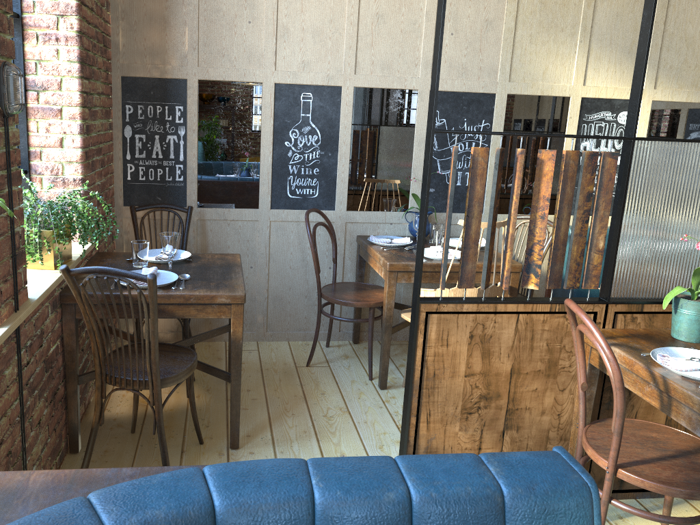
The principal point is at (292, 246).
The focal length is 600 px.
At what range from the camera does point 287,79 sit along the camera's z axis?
3.62 metres

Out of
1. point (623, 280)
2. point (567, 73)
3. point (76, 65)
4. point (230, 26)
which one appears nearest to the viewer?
point (623, 280)

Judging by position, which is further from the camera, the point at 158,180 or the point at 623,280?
the point at 158,180

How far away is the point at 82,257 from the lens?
2.46 metres

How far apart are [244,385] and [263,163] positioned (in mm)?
1342

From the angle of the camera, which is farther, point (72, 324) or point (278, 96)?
point (278, 96)

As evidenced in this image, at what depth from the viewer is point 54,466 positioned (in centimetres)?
238

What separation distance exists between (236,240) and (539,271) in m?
2.06

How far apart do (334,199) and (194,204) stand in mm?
879

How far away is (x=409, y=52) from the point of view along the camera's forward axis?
3682mm

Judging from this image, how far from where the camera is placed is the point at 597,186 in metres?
2.14

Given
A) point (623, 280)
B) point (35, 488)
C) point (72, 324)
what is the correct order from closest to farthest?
point (35, 488), point (623, 280), point (72, 324)

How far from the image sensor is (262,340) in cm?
396

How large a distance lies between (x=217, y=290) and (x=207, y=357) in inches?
49.8

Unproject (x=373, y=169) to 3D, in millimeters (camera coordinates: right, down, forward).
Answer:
(510, -488, 3812)

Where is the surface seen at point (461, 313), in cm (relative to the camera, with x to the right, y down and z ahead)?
(61, 24, 216)

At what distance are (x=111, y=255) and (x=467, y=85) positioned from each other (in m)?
2.37

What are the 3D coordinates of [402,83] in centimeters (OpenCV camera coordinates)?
(67, -100, 371)

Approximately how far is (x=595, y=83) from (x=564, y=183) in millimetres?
2170

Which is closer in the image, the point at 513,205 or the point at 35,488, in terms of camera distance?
the point at 35,488

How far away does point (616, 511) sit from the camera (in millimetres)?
2341

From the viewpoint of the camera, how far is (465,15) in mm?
3674

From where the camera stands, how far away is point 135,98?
3554 millimetres
